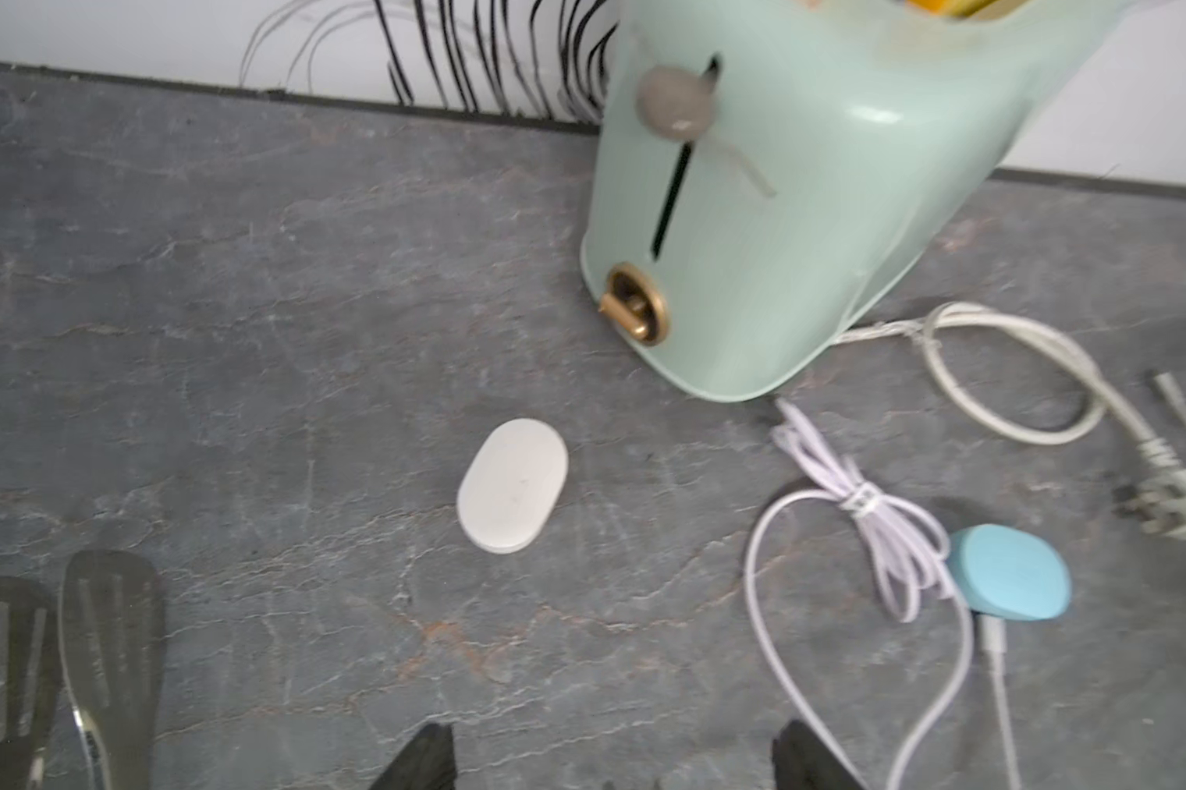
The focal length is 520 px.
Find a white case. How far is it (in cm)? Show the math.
Location: (512, 485)
Opposite edges: (480, 548), (544, 422)
Apparent span = √((544 − 480)² + (548 − 422)²) = 141 px
Actual span ≈ 6.1 cm
Distance from the camera = focal length × actual span ÷ apparent span = 520 × 6.1 ÷ 141 = 22.5 cm
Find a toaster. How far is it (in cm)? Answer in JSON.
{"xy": [800, 213], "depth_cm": 17.1}
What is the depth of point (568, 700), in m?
0.235
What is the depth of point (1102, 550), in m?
0.305
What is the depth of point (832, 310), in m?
0.237
